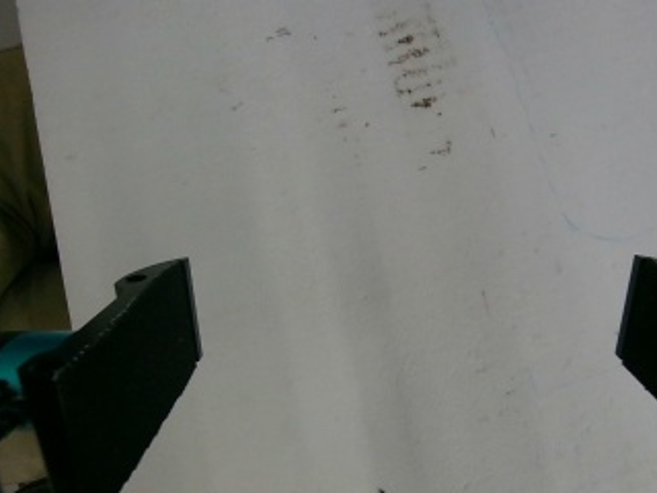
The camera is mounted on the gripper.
How far from the camera would you say the surface at x=555, y=21 is, in cm? No need to be exact. Number only.
29
what depth is the surface at x=612, y=175 at
Measure in cm. No need to be exact. Number only.
27
Does the surface at x=228, y=401 fall at a range of less than 40 centimeters from the camera?
yes
If you measured straight from the surface at x=187, y=111 to the surface at x=612, y=175 with a ruler, what would you get, in cm? No need to be exact. Number only.
27
